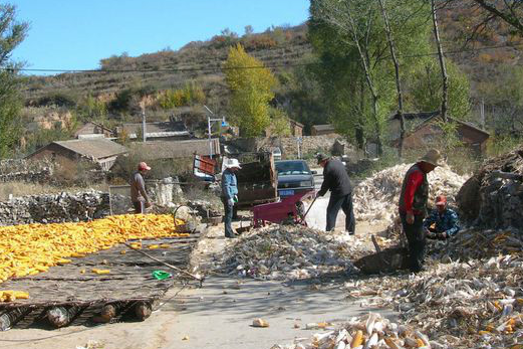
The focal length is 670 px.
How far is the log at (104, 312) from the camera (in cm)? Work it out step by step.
Edge pixels: (93, 316), (116, 316)
Physical size ≈ 28.1 cm
Size in the image = 116 - 93 = 23 px
Depth = focal length * physical size / size in the image = 670 * 28.1 / 23 = 818.6 cm
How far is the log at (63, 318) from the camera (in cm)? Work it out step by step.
Edge pixels: (45, 317), (76, 317)
Physical size ≈ 36.6 cm
Size in the image = 76 - 45 = 31 px
Depth = focal length * physical size / size in the image = 670 * 36.6 / 31 = 791.0 cm
